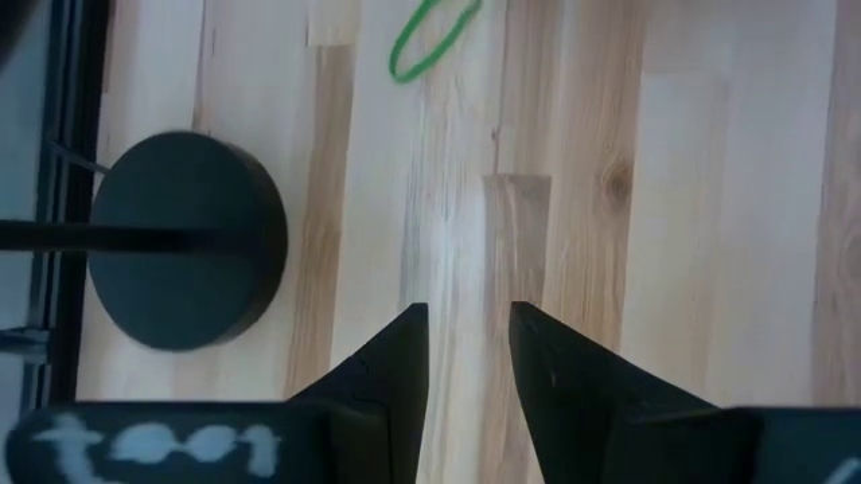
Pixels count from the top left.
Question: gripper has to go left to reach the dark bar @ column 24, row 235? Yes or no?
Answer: yes

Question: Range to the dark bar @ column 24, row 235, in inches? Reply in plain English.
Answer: From the look of it, the dark bar @ column 24, row 235 is 8.3 in from the camera.

